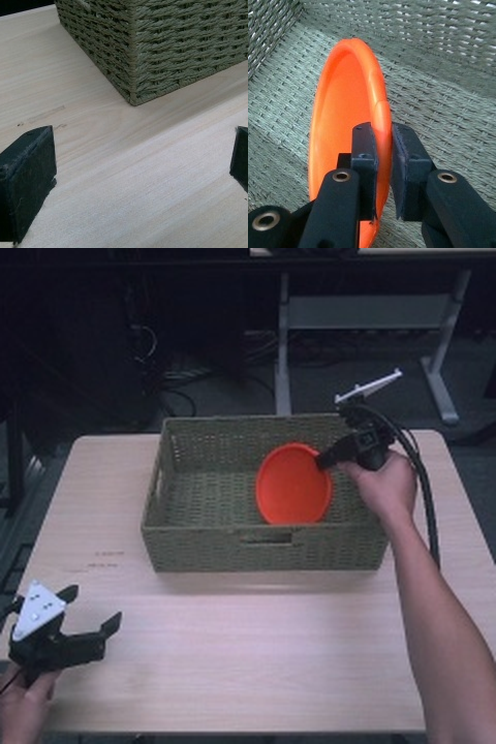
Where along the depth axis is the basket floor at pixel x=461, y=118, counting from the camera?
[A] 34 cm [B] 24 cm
[B] 24 cm
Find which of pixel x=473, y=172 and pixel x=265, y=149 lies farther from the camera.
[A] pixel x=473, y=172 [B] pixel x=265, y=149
[B] pixel x=265, y=149
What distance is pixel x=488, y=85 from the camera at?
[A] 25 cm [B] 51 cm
[A] 25 cm
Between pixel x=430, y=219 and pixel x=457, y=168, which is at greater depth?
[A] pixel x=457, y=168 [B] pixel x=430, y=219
[A] pixel x=457, y=168
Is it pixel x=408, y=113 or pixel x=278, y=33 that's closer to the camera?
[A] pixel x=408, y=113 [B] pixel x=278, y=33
[A] pixel x=408, y=113
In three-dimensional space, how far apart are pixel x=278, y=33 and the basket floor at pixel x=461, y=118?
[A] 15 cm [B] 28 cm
[B] 28 cm
